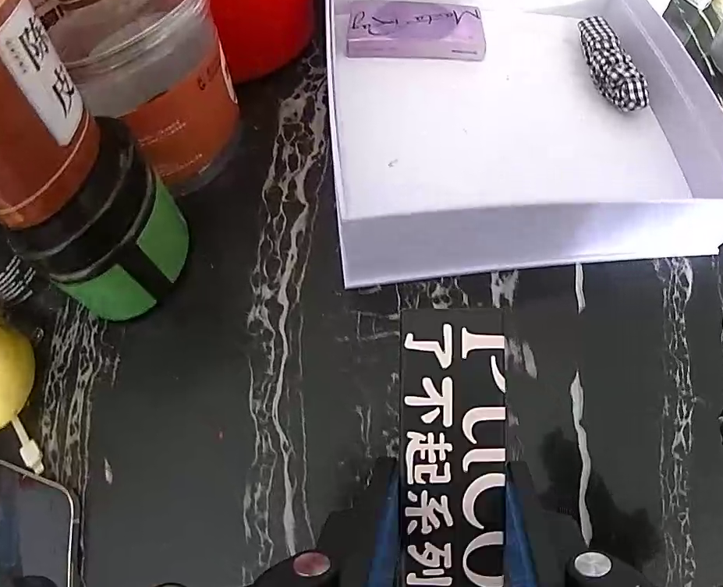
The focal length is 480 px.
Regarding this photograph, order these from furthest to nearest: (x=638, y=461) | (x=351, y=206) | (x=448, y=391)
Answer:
(x=351, y=206)
(x=638, y=461)
(x=448, y=391)

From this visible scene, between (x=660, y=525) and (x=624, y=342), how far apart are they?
0.097 m

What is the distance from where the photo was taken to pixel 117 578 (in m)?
0.183

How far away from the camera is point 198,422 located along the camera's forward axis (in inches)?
8.34

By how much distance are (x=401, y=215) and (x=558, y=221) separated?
0.072 metres

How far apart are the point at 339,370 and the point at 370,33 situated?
21.5cm

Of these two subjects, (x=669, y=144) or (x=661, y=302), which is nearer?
(x=661, y=302)

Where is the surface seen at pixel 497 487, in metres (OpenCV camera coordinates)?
(0.031, 0.045, 0.102)

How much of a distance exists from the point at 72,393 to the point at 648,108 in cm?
40.1

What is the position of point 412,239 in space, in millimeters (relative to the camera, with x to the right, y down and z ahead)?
(21, -23, 201)

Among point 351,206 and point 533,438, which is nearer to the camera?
point 533,438

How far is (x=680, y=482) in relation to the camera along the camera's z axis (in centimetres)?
18.7

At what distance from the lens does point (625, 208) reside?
0.617 feet

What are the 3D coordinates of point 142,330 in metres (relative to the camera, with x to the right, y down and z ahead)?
(-0.115, 0.016, 0.231)

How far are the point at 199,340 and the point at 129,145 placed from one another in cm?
9.9

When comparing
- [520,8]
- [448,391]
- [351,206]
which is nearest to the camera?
[448,391]

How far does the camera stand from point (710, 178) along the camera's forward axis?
0.750 ft

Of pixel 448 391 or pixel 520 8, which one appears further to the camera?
pixel 520 8

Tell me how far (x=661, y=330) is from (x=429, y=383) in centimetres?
17.9

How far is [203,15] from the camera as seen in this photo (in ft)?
0.612

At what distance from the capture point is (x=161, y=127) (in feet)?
0.683

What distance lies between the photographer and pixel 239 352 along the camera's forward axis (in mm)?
224

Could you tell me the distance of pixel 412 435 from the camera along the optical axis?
0.108 meters
